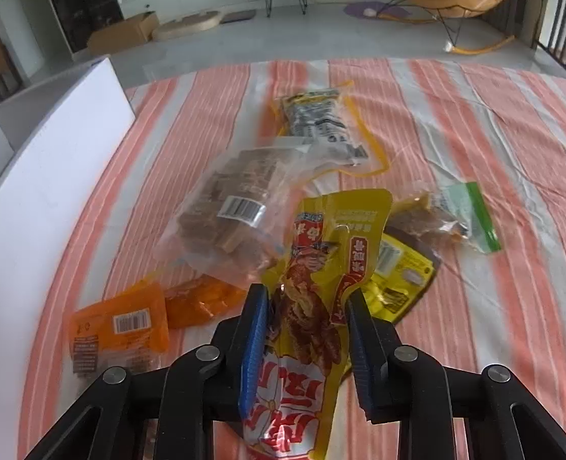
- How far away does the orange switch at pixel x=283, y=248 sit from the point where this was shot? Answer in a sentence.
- I can't find the orange switch in this picture.
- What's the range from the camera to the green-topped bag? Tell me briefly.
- Estimated at 21.0 cm.
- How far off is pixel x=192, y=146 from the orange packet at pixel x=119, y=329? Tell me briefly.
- Just about 19.9 cm.
